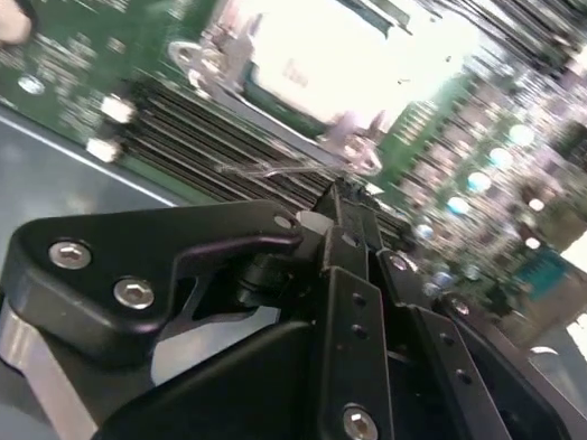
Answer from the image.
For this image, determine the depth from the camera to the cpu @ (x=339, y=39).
17.3 centimetres
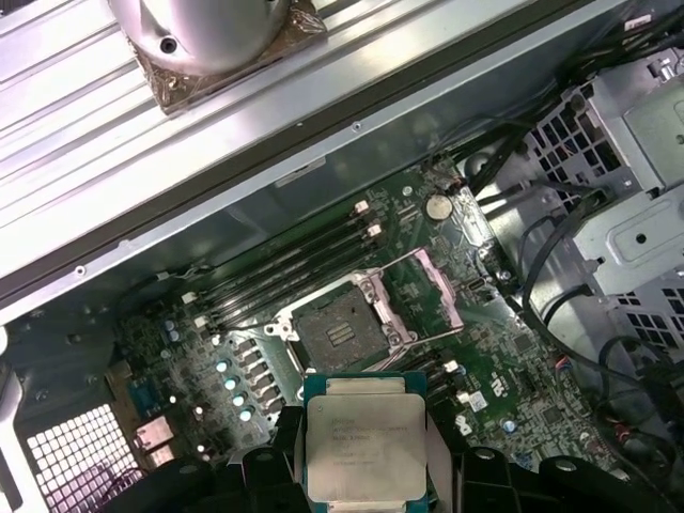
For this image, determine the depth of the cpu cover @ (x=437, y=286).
32.9 centimetres
